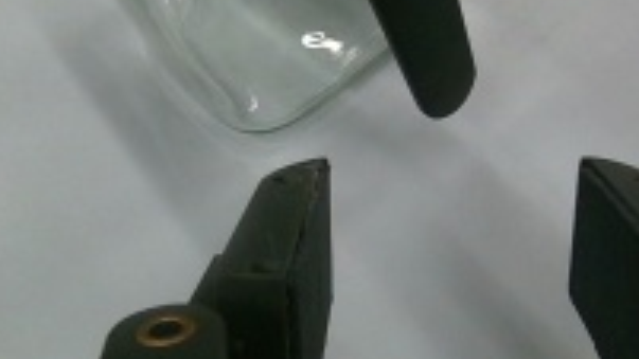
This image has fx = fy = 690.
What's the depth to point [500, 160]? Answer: 158 mm.
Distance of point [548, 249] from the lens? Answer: 145 mm.
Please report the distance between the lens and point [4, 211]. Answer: 193 mm.
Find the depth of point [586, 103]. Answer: 159 mm.
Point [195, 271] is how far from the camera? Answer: 168 mm.
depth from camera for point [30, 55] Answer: 222 mm.
